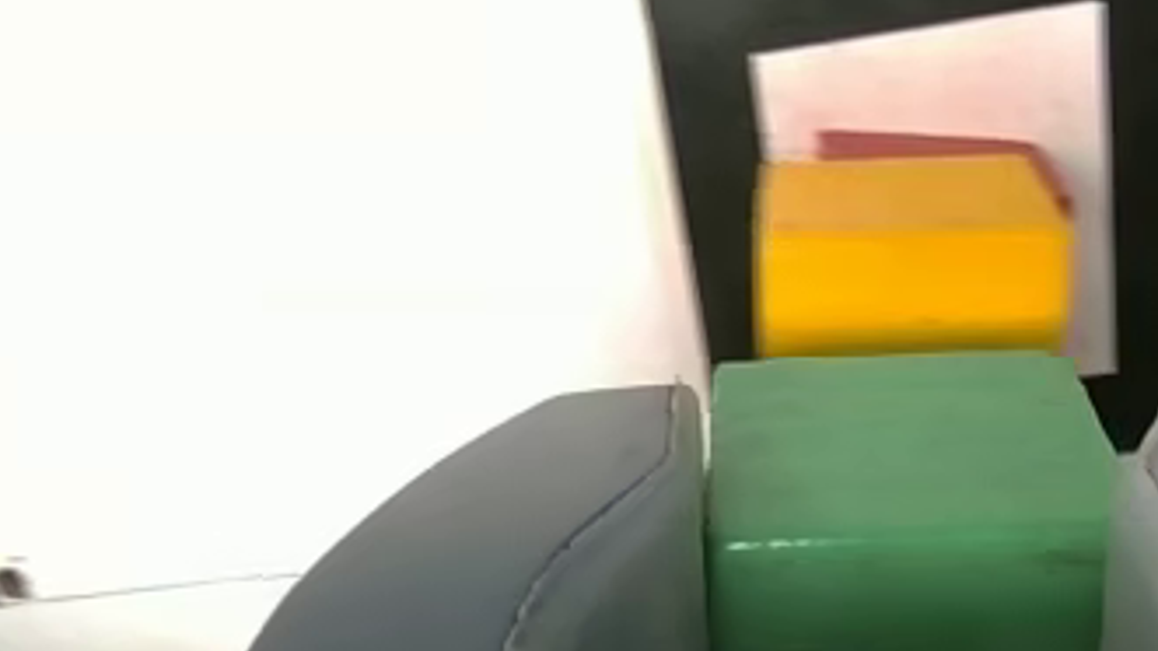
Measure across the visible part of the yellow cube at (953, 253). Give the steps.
Physical size ≈ 4.2 cm
Opposite edges: (758, 260), (1069, 250)
Size in pixels = √((1069 − 758)² + (260 − 250)²) = 311 px
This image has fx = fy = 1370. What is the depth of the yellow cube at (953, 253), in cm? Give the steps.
Distance from the camera = focal length × physical size / size in pixels = 1370 × 4.2 / 311 = 18.5 cm
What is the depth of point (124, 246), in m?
0.267
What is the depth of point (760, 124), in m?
0.251
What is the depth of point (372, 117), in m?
0.254
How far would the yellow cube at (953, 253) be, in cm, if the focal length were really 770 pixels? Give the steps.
Distance from the camera = focal length × physical size / size in pixels = 770 × 4.2 / 311 = 10.4 cm
